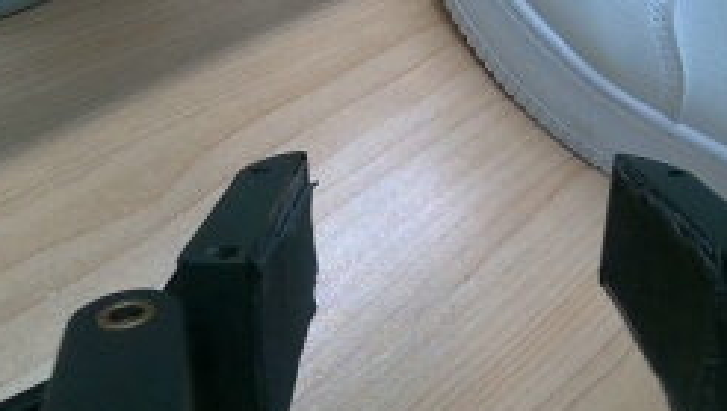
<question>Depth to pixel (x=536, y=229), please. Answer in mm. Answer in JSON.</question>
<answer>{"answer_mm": 193}</answer>
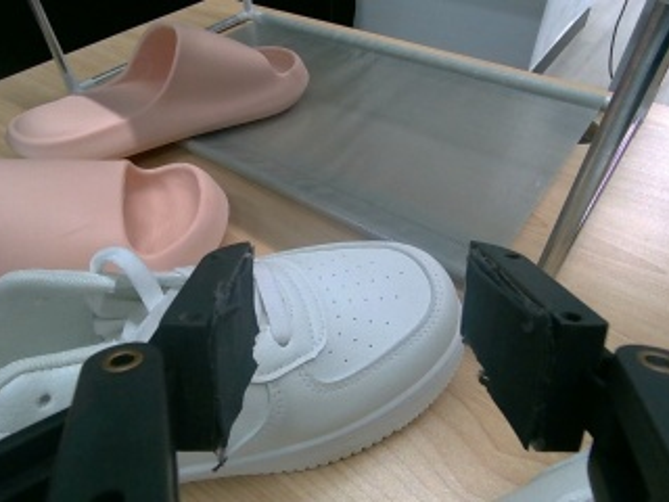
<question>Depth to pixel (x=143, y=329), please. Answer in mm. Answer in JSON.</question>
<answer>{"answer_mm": 140}</answer>
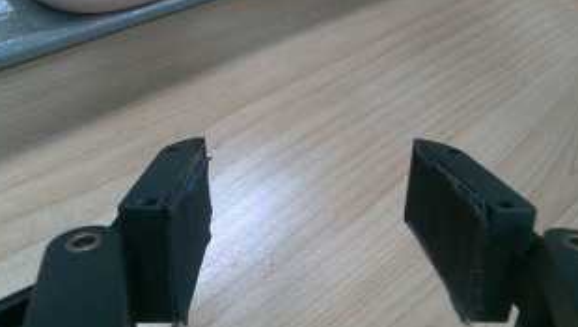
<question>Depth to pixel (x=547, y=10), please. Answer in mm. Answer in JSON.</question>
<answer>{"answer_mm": 319}</answer>
